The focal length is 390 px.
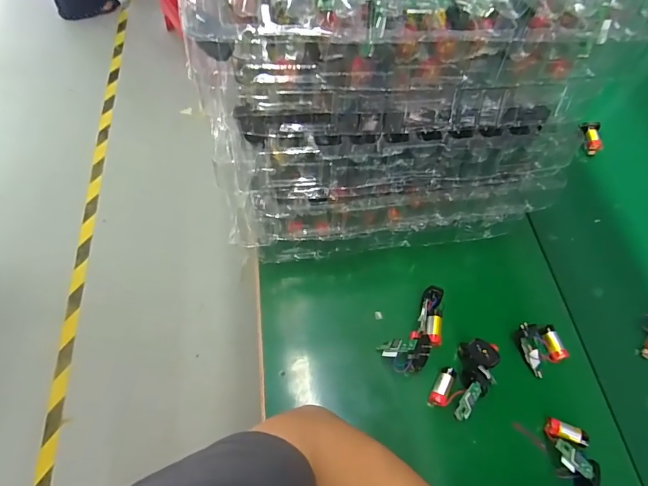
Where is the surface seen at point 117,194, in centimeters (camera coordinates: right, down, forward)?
(-64.5, -15.0, 134.0)

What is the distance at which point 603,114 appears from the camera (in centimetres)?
80.8

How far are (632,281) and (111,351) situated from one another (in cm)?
117.0

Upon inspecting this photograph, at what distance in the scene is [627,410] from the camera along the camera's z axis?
1.288 feet

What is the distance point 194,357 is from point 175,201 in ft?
1.51

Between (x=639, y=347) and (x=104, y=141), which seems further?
(x=104, y=141)

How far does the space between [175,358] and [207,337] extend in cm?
9.5

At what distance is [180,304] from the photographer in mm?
1153

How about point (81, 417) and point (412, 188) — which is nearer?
point (412, 188)

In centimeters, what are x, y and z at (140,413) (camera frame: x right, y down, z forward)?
(-46.9, 44.5, 105.8)

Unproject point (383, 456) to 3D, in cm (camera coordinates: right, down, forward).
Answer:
(4.1, 14.5, 25.8)

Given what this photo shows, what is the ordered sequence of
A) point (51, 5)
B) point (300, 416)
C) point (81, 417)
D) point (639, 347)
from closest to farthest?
point (300, 416) < point (639, 347) < point (81, 417) < point (51, 5)

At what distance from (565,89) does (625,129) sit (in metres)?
0.48

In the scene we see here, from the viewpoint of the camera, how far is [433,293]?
1.313 feet

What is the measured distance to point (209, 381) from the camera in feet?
3.60

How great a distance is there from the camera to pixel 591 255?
1.550 ft

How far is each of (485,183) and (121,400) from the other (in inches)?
42.15

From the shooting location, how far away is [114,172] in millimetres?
1382

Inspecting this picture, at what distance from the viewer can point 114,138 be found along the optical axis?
1482 millimetres

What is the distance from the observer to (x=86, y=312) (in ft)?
3.84

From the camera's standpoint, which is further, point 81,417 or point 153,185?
point 153,185

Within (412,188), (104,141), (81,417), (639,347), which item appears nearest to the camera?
(412,188)
